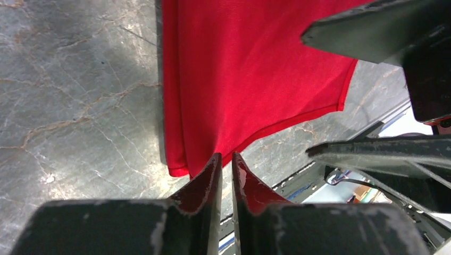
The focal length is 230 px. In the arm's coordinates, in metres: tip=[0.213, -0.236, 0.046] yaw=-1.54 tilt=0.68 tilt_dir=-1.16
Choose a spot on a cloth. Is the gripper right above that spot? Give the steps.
Cloth: at (252, 83)
Spot straight below the gripper: (208, 140)
Error right in the image ≈ 0.051 m
Error up in the image ≈ 0.023 m
Image right, in the arm's axes = (cos(yaw), sin(yaw)) = (cos(-1.54), sin(-1.54)) = (0.031, -1.000)
Image up, in the arm's axes = (-sin(yaw), cos(yaw)) = (1.000, 0.031)
Move = error right × image right + error up × image up = 0.051 × (0.031, -1.000) + 0.023 × (1.000, 0.031) = (0.025, -0.050) m
Goal = tip + move = (0.213, -0.236) + (0.025, -0.050) = (0.238, -0.286) m
Distance to move = √(0.025² + (-0.050)²) = 0.056 m
Lined up (within 0.02 m)? 0.056 ≥ 0.02, so no
